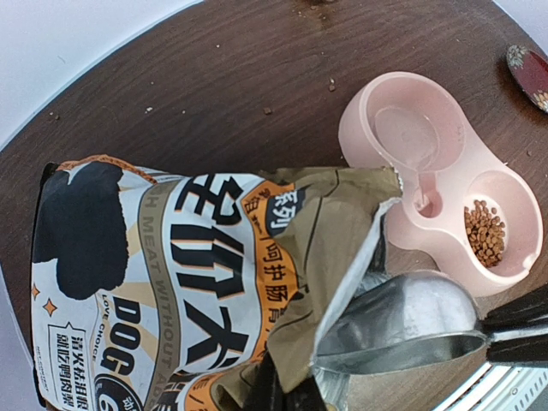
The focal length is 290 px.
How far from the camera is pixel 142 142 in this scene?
1.127ft

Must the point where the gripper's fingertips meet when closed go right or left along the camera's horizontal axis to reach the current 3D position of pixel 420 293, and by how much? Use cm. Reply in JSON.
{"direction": "right", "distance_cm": 5.4}

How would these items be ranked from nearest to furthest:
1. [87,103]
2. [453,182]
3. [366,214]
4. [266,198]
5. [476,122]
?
[366,214] → [266,198] → [453,182] → [476,122] → [87,103]

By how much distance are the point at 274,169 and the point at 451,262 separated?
224 mm

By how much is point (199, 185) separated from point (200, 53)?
30.9cm

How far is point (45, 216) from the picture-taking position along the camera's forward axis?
193 mm

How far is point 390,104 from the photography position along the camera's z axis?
1.069ft

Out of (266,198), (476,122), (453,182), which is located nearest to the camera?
(266,198)

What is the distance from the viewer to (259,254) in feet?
0.476

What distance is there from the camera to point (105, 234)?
0.169 metres

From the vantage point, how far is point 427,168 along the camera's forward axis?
30.1 centimetres

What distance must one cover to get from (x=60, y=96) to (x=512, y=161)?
73.6 centimetres

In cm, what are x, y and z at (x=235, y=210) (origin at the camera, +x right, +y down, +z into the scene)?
(-2.6, -0.2, 16.6)

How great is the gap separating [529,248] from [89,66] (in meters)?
0.713

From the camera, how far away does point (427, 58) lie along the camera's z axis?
36.1 centimetres

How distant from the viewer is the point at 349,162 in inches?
12.64

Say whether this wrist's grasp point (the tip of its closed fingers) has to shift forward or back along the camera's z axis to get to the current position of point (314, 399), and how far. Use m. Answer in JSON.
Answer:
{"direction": "back", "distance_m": 0.033}

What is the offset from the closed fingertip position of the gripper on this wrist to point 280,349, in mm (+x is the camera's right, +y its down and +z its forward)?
(-1, -14, -16)

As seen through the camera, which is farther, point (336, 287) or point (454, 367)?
point (454, 367)

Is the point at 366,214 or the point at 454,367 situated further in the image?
the point at 454,367

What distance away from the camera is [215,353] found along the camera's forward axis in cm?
14.2

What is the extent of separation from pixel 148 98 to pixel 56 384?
0.366m

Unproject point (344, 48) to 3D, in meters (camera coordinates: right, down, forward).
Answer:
(0.092, -0.241, 0.366)

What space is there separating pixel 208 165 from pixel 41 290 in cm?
22.7

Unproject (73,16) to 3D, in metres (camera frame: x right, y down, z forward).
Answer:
(-0.332, -0.315, 0.302)

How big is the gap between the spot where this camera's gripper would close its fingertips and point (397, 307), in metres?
0.047

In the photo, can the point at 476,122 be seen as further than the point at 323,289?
Yes
